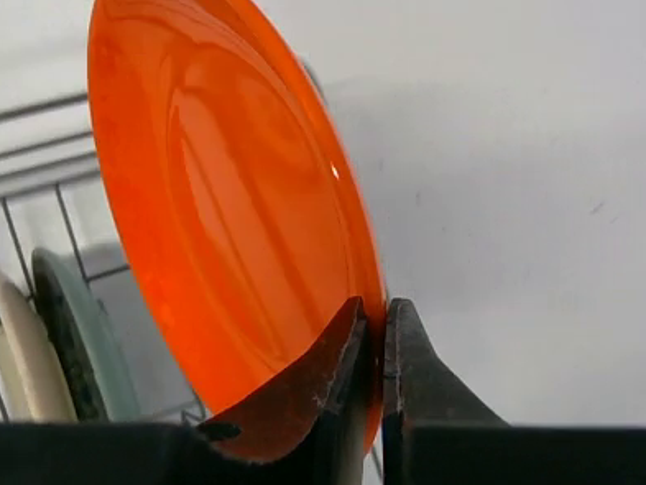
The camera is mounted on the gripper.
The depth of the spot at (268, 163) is 19.0 cm.
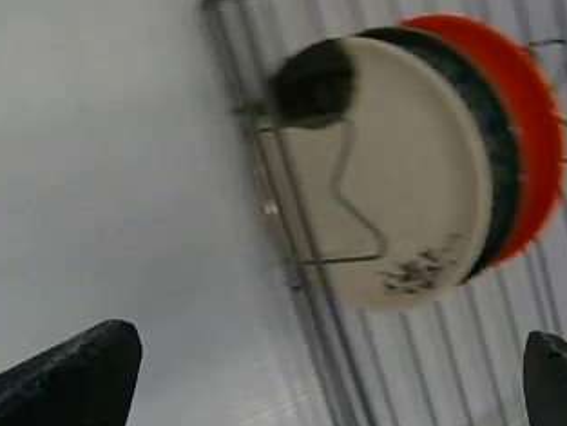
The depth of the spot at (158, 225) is 40.4 cm.
